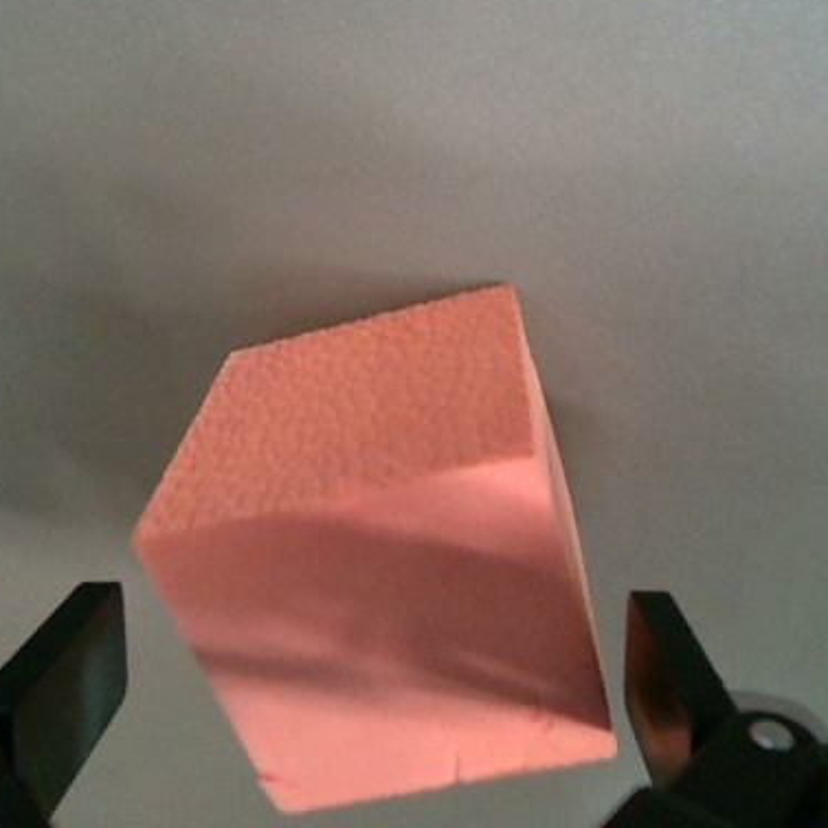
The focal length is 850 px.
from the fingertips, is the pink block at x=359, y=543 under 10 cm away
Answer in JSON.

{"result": true}

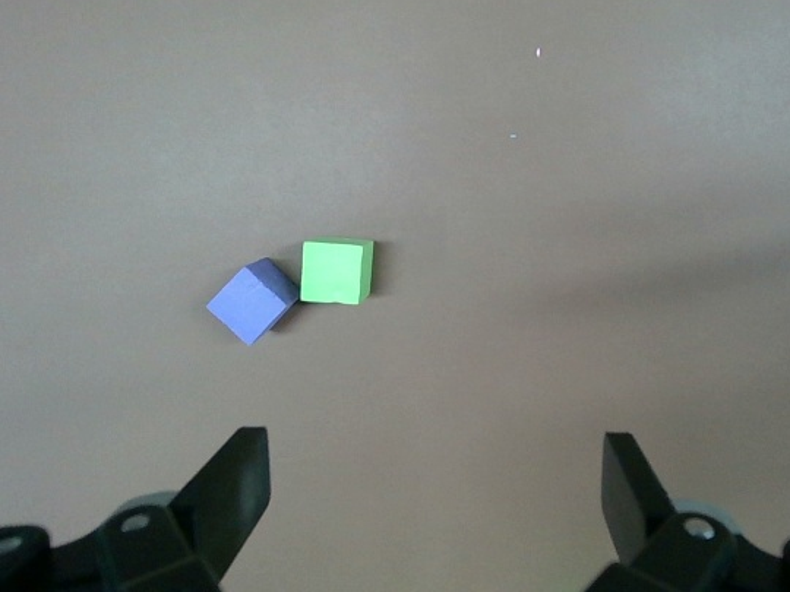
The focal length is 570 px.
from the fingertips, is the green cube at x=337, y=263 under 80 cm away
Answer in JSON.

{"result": true}

